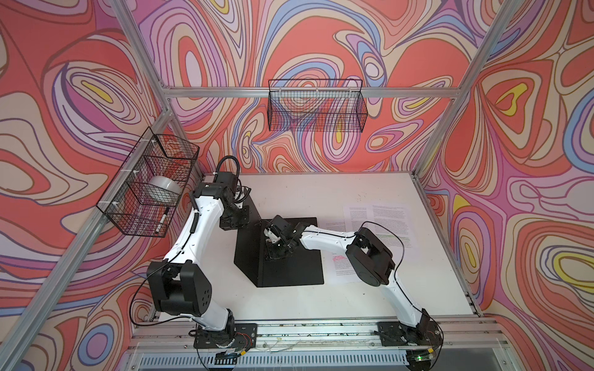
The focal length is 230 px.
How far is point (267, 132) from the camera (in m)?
1.093
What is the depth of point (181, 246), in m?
0.458
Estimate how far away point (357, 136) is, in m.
1.124
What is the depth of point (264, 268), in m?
0.901
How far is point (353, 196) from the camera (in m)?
1.145
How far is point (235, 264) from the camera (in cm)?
67.7
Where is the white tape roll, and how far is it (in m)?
(166, 183), 0.752 m
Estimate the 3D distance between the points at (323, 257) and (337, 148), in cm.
56.1
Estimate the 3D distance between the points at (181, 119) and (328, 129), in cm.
67.3
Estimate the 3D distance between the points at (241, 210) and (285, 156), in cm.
53.8
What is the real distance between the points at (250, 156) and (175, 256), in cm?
81.9
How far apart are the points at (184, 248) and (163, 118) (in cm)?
69.0
